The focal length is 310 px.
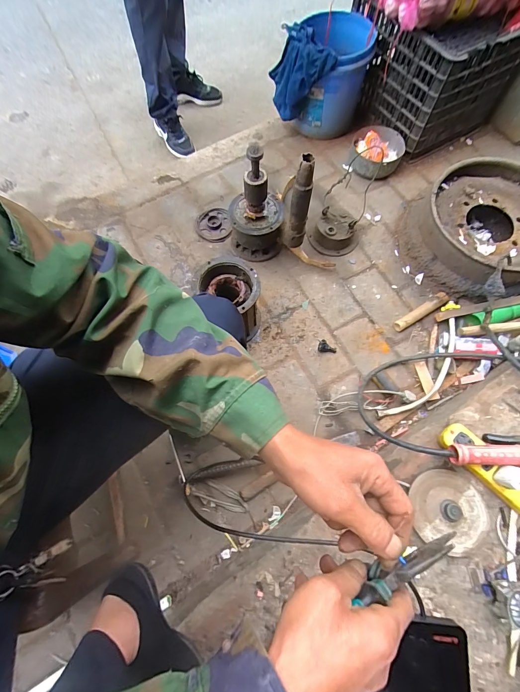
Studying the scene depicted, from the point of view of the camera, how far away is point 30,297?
0.786ft

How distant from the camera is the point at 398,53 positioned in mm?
937

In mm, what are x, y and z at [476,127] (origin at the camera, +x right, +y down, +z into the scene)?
(786, -795, 1138)

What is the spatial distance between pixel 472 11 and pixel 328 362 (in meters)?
1.03

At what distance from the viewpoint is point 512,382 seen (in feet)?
2.37

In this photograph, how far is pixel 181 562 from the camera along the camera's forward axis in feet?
2.39

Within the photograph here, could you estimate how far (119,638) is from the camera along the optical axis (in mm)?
439

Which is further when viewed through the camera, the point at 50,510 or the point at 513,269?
the point at 513,269

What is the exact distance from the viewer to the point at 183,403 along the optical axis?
0.32 metres

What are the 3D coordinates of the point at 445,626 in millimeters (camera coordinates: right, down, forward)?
(281, 427, 476)

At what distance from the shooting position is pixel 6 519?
0.30 meters

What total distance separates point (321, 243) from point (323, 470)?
876 millimetres

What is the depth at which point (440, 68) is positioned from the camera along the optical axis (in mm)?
860

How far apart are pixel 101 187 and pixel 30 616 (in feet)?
5.20

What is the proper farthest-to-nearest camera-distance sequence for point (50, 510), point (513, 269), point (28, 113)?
point (28, 113)
point (513, 269)
point (50, 510)

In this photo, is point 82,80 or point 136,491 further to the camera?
point 82,80

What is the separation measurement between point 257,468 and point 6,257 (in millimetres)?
684

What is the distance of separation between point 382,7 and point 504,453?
1176 millimetres

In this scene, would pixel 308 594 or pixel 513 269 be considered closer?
pixel 308 594

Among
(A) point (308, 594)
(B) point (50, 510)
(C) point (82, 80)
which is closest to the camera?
(A) point (308, 594)

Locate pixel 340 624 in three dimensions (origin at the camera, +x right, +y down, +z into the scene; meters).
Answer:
(0.057, 0.196, 0.221)

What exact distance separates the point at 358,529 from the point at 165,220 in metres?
1.12

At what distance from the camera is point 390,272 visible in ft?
3.29
